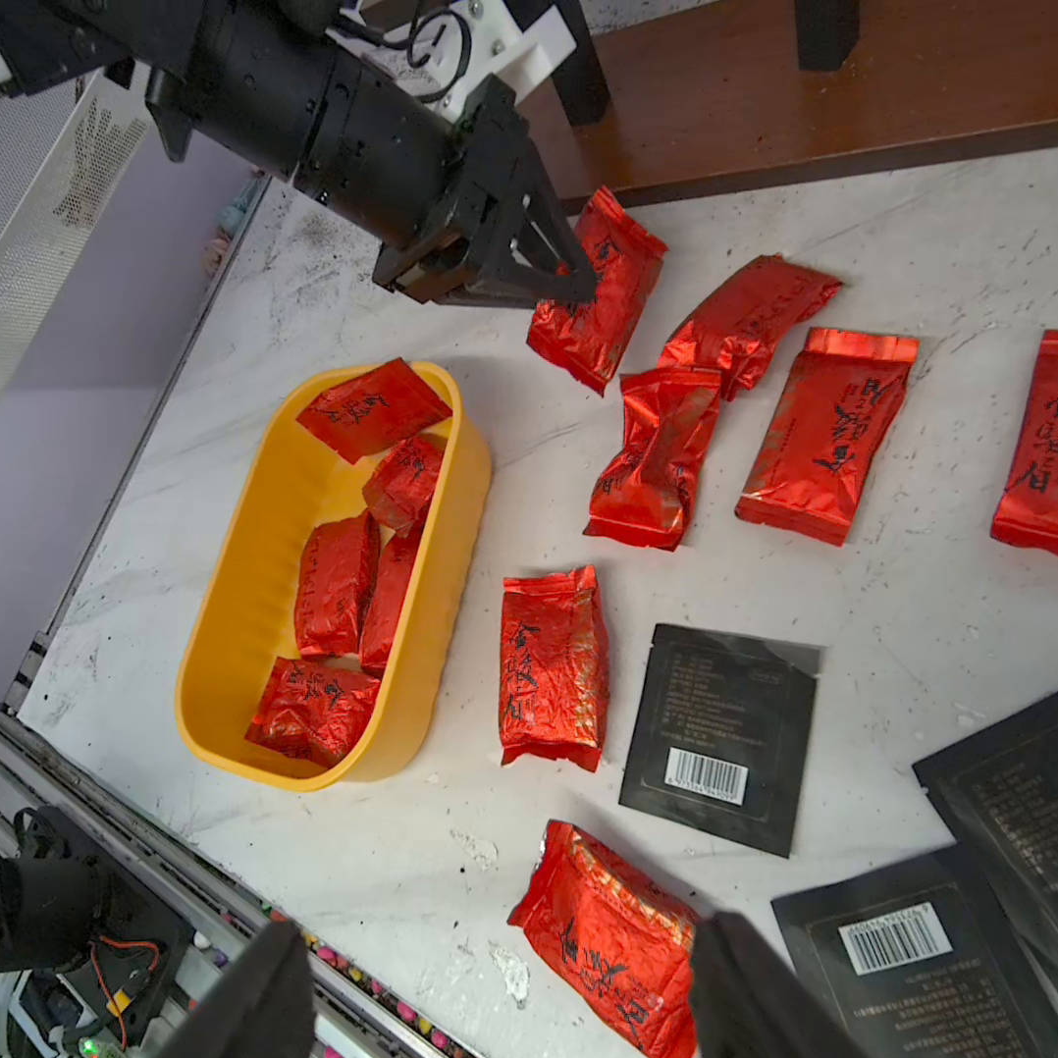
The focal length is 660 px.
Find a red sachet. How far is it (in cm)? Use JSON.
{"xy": [608, 929], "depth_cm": 28.6}
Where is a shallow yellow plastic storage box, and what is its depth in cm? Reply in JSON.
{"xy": [301, 484], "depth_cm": 47.8}
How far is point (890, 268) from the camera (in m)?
0.36
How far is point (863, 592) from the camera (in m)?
0.31
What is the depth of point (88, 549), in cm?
67.2
